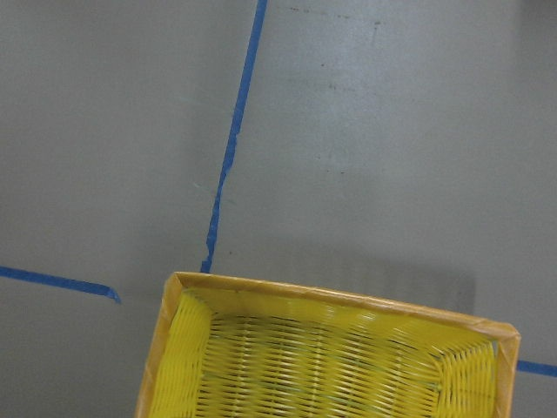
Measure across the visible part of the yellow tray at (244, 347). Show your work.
Physical span ≈ 29.0 cm
Edge pixels: (151, 345), (518, 345)
Span in pixels = 518 - 151 = 367 px
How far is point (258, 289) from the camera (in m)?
0.326
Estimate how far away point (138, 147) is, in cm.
41.5
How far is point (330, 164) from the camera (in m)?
0.411
